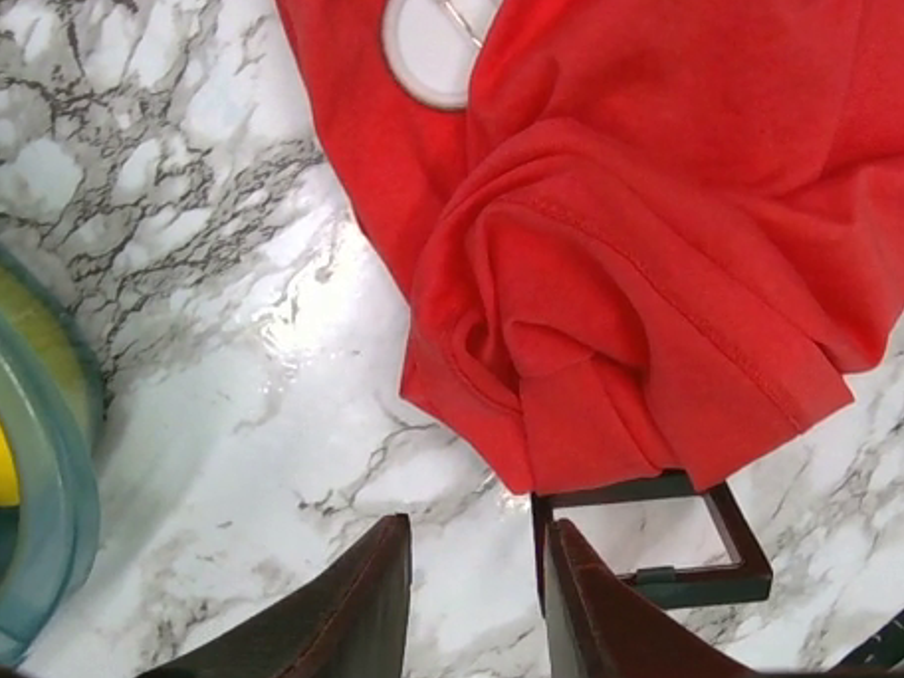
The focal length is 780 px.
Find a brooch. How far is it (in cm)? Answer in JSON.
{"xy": [443, 32], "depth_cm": 23.5}
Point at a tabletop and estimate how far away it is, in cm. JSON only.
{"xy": [266, 409], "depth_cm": 29.2}
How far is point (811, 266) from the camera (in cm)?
24.0
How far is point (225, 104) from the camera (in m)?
0.253
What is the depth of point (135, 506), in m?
0.306
